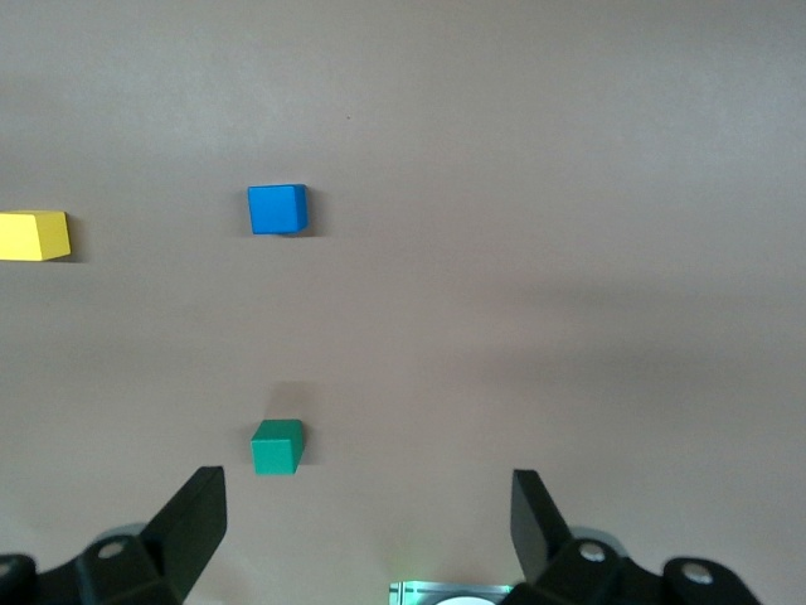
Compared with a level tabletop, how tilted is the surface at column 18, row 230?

7 deg

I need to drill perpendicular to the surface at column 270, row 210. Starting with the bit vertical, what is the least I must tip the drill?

2 deg

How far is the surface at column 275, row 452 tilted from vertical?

89 deg

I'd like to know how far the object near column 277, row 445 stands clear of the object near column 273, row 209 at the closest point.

24 centimetres

